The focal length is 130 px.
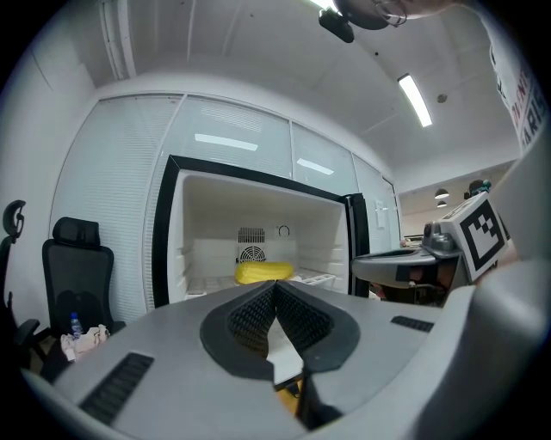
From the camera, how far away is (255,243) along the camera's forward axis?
0.39 meters

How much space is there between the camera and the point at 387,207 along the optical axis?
6.566ft

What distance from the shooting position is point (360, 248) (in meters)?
0.28

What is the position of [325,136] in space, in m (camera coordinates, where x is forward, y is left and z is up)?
(1.437, -0.648, 1.052)

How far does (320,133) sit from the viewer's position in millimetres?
1402

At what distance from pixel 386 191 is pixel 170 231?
122.90 inches

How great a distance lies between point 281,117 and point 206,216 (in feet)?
4.54

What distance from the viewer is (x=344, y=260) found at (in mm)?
296

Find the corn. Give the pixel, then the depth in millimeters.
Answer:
[263,271], 240 millimeters

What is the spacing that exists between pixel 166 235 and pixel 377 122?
9.691ft

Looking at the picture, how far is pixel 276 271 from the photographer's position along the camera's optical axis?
263 mm

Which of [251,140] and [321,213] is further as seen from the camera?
[251,140]

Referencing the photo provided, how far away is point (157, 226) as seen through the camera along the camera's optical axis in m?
0.13

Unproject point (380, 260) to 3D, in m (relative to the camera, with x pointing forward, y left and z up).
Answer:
(0.122, -0.121, -0.050)

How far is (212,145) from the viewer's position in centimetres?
82.6

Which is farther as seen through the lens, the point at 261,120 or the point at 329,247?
the point at 261,120

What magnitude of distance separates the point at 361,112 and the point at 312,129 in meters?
1.16
